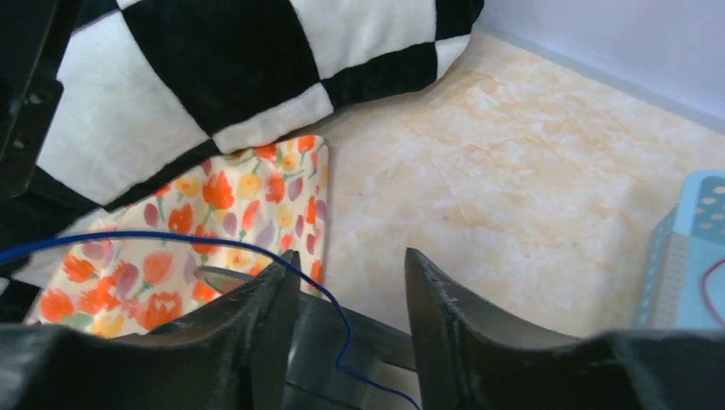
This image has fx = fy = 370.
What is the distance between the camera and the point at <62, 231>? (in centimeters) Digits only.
41.2
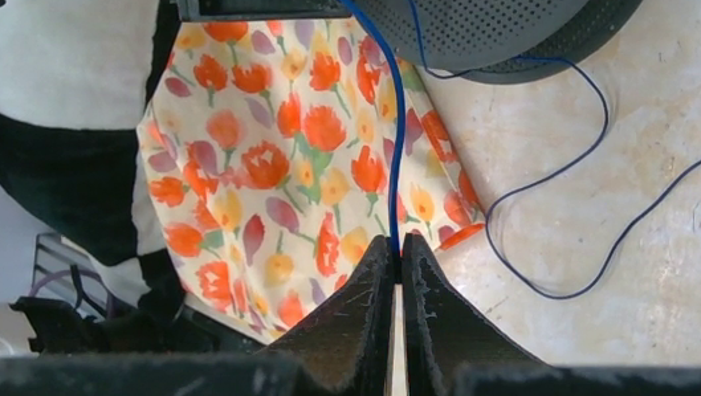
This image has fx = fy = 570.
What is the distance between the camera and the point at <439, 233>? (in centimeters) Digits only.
37.3
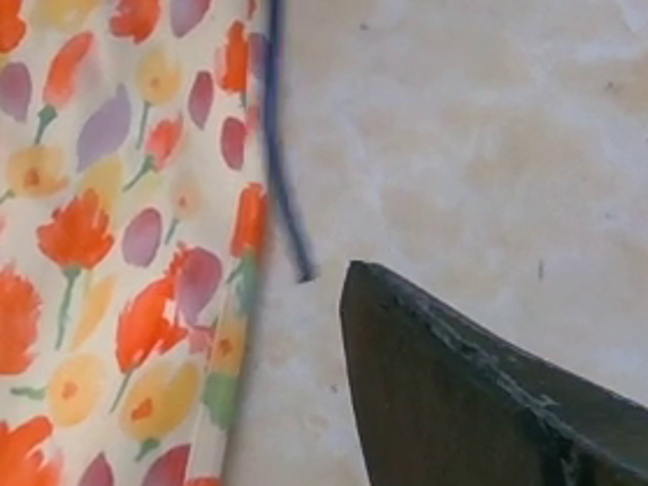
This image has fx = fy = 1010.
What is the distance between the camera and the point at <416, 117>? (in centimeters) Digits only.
41.5
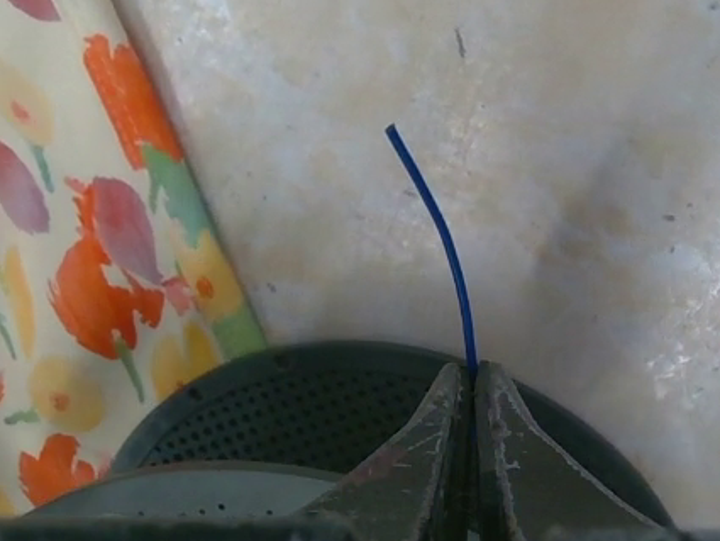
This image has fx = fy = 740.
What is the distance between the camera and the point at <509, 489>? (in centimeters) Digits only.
8.2
